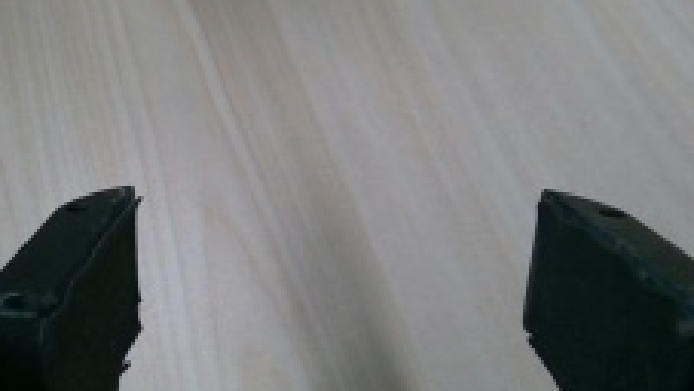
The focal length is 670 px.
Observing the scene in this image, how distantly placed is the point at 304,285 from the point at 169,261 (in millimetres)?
38

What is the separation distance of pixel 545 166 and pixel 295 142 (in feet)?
0.221

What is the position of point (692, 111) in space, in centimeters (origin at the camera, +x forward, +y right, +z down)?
(18.3, 8.9, -2.2)

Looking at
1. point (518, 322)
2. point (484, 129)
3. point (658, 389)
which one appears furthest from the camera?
point (484, 129)

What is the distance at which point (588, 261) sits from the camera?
0.087 metres

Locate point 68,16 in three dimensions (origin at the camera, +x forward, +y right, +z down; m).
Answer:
(0.215, -0.094, -0.061)

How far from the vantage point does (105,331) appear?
0.081m

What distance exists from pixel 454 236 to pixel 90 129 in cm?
11.2

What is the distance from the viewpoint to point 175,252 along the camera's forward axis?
0.587 feet

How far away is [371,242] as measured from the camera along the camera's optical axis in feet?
0.577

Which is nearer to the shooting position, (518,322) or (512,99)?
(518,322)

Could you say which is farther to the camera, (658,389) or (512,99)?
(512,99)

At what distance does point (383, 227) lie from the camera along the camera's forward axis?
6.97 inches

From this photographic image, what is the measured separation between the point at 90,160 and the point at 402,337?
0.104 meters

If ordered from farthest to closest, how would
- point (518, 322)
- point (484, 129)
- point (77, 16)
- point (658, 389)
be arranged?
point (77, 16)
point (484, 129)
point (518, 322)
point (658, 389)

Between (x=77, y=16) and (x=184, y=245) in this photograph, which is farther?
(x=77, y=16)

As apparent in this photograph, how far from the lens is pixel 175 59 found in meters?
0.204

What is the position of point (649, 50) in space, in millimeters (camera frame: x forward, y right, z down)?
(191, 82, -40)

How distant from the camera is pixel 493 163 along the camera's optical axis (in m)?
0.182

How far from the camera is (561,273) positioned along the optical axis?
0.093 meters

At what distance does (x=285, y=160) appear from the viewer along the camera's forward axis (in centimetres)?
18.7

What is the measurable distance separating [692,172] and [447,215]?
6.1 centimetres
